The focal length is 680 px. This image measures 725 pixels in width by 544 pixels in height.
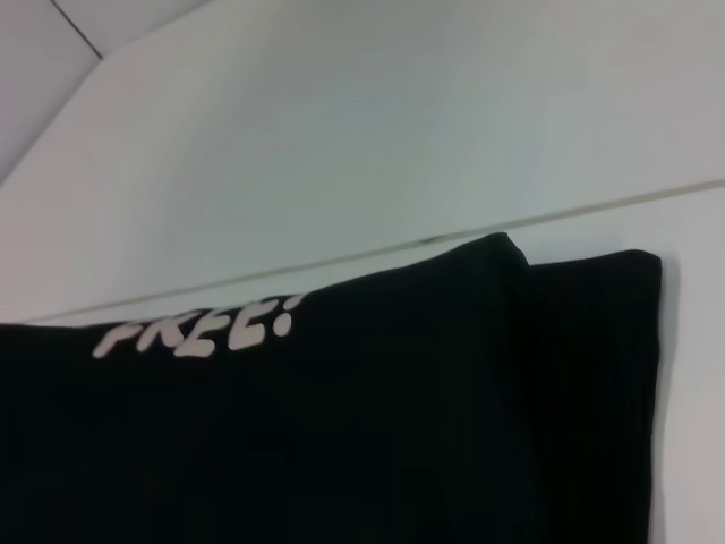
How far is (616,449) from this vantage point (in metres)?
0.27

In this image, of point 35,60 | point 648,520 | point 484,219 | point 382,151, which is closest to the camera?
point 648,520

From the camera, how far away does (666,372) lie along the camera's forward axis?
0.940 ft

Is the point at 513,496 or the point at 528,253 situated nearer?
the point at 513,496

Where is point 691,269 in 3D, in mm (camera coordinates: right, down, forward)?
(145, -2, 313)

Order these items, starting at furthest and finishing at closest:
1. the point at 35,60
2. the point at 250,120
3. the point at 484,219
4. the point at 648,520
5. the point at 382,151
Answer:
the point at 35,60
the point at 250,120
the point at 382,151
the point at 484,219
the point at 648,520

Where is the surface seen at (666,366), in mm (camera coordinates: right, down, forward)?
(124, 39, 288)

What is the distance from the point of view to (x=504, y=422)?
0.29 metres

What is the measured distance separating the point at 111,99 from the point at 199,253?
0.52m

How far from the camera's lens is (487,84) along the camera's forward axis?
503 millimetres

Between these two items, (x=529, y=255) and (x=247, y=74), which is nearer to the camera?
(x=529, y=255)

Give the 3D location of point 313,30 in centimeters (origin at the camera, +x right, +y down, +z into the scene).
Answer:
(-6.1, -26.5, 75.1)

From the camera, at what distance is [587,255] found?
349 millimetres

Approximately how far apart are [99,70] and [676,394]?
1048 mm

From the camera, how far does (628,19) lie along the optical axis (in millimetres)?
469

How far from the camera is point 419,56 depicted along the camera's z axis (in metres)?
0.59

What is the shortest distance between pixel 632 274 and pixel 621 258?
0.01 metres

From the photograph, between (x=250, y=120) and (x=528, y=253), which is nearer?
(x=528, y=253)

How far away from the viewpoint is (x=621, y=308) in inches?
12.07

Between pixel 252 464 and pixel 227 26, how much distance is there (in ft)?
2.34

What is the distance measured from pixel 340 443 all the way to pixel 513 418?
0.09 metres

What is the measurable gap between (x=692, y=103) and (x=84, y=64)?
988mm

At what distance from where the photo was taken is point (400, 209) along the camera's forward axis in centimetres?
45.5
